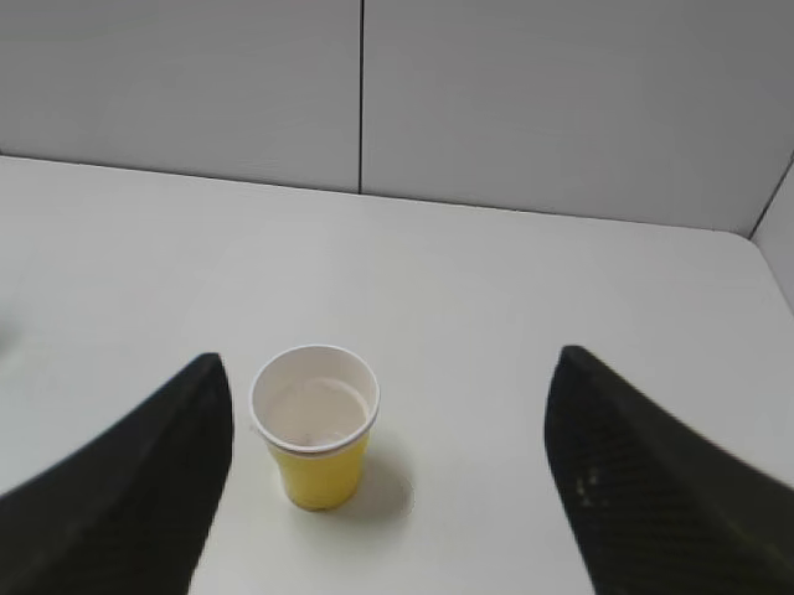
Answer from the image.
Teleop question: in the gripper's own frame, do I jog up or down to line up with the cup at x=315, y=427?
down
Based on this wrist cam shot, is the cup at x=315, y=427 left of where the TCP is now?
yes
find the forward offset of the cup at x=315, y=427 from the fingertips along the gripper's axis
approximately 0.214m
